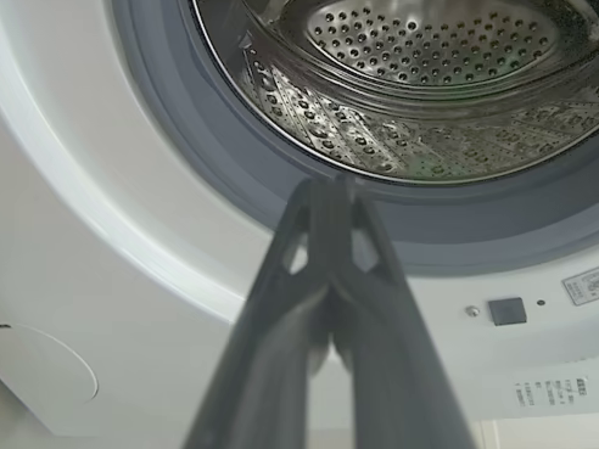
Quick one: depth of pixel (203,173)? Approximately 0.387 m
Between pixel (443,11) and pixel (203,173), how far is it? Approximately 0.407 m
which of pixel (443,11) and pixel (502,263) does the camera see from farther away Pixel (443,11)
